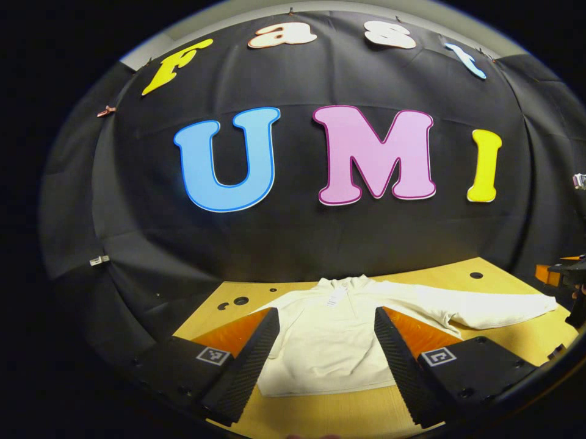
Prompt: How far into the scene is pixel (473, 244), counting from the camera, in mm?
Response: 512 millimetres from the camera.

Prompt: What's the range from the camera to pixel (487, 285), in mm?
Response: It's 352 millimetres away.

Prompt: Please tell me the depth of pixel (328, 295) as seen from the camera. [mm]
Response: The camera is 589 millimetres from pixel (328, 295).

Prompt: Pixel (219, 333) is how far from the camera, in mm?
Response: It's roughly 101 millimetres from the lens.

